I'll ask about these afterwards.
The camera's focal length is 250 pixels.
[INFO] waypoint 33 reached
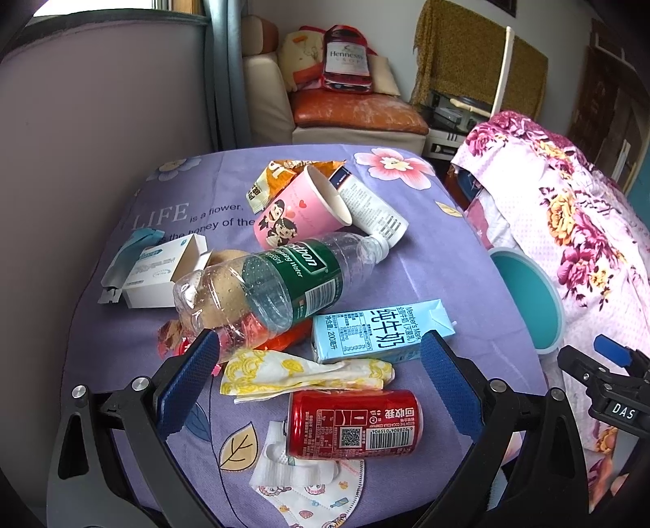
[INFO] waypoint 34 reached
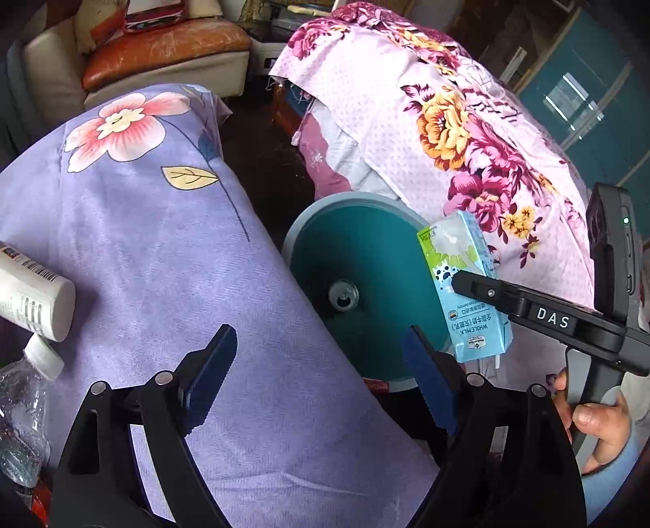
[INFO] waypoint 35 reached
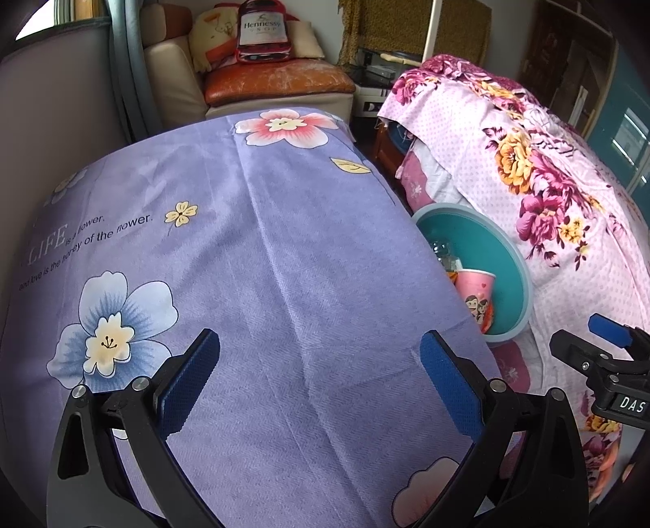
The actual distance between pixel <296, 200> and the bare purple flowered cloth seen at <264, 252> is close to 3 inches.
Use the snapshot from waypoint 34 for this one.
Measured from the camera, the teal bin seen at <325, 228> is 12 inches away.
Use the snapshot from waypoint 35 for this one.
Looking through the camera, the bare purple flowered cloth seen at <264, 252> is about 9 inches away.
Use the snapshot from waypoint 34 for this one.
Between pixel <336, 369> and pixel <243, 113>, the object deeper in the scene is pixel <243, 113>.
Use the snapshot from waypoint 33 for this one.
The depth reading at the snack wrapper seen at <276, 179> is 10 inches.
